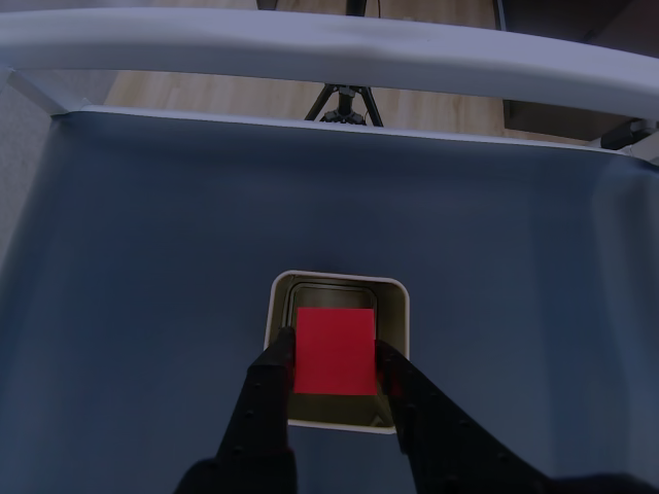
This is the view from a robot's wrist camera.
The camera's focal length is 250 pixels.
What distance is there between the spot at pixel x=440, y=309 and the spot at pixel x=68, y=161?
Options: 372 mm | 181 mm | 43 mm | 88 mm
372 mm
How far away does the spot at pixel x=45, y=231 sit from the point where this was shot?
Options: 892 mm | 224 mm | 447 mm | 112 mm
224 mm
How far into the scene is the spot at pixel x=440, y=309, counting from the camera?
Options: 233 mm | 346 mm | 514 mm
233 mm
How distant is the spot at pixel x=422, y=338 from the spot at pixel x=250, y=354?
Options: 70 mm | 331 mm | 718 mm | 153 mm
153 mm
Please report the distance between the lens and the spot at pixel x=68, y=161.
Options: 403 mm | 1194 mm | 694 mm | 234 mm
234 mm
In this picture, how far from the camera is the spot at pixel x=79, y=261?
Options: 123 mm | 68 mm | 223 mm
223 mm
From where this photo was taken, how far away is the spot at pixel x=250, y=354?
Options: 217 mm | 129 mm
217 mm
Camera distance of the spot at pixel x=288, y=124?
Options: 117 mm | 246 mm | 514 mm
246 mm
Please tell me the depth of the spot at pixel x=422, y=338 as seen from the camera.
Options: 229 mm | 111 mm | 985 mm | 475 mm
229 mm
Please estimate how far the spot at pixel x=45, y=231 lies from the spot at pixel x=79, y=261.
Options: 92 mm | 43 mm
43 mm
